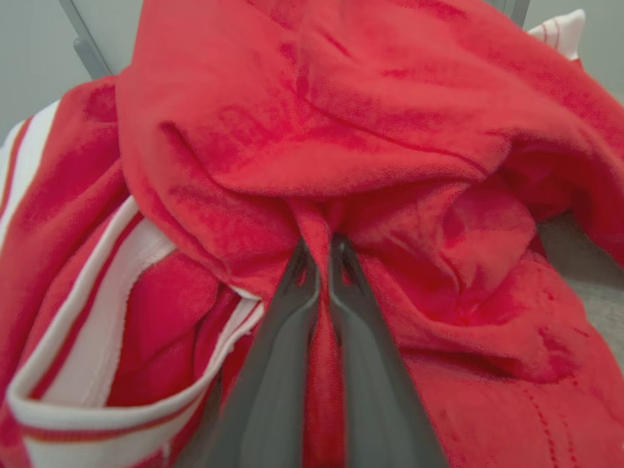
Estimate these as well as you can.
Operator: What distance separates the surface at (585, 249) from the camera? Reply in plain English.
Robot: The range from the camera to the surface at (585, 249) is 4.1 inches.
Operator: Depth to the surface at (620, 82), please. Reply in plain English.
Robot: The camera is separated from the surface at (620, 82) by 16.3 inches.
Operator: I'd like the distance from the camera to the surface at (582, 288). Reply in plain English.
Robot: As far as I can tell, the surface at (582, 288) is 4.0 inches from the camera.
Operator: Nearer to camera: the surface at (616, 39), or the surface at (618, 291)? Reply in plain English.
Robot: Of the surface at (618, 291) and the surface at (616, 39), the one nearer the lens is the surface at (618, 291).
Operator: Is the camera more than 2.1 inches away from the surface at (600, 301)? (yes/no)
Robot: yes
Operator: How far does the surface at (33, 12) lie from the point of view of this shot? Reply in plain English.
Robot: Seen from the camera, the surface at (33, 12) lies at a depth of 27.4 inches.
